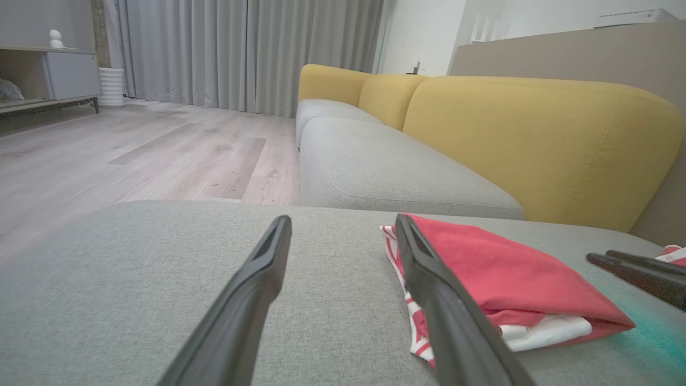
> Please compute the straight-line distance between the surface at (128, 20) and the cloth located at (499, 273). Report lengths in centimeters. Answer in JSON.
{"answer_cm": 404.4}
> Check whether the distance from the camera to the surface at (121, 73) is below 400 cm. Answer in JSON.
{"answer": true}
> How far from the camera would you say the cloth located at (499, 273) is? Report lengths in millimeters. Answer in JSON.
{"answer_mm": 234}
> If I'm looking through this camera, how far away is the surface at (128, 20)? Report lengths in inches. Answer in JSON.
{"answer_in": 105.9}
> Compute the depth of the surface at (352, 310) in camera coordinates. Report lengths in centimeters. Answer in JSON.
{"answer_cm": 22.0}
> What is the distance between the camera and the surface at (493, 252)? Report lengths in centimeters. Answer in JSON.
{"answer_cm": 25.1}
